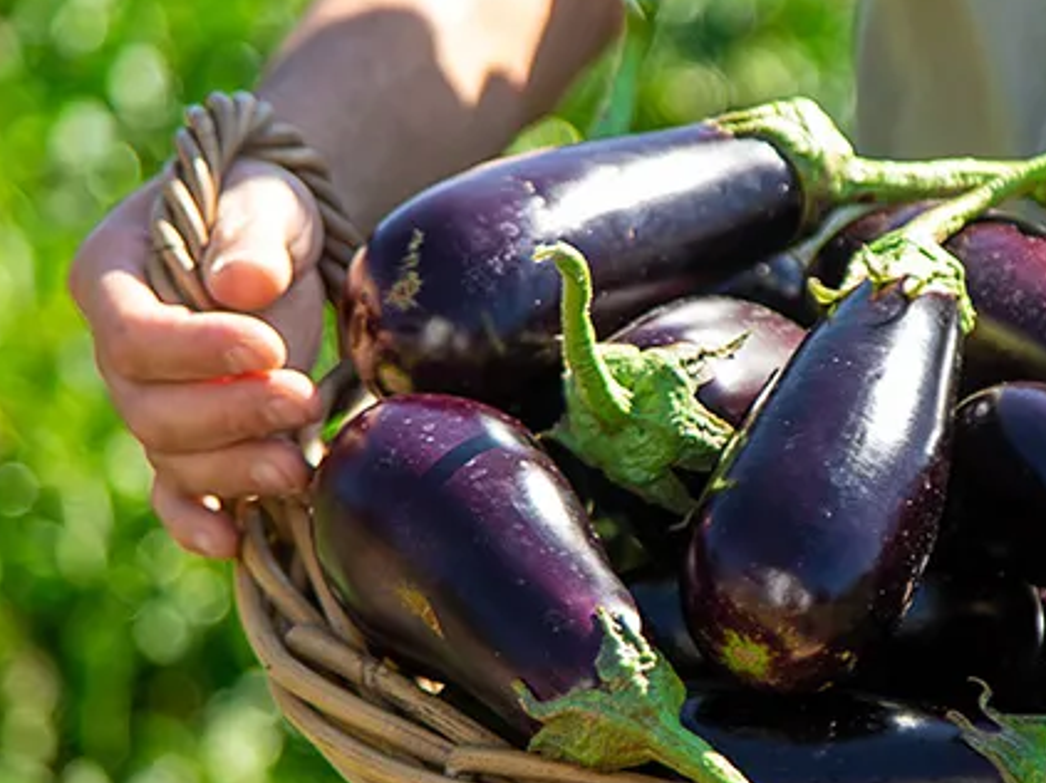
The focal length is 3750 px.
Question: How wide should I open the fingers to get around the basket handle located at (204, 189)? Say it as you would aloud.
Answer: Sixty-seven millimetres

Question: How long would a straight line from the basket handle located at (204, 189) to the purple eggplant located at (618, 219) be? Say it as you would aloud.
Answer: One hundred nineteen millimetres

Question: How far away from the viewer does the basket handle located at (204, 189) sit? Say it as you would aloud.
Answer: One thousand thirty-five millimetres

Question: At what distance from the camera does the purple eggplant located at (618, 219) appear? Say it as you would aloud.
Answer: One thousand ten millimetres

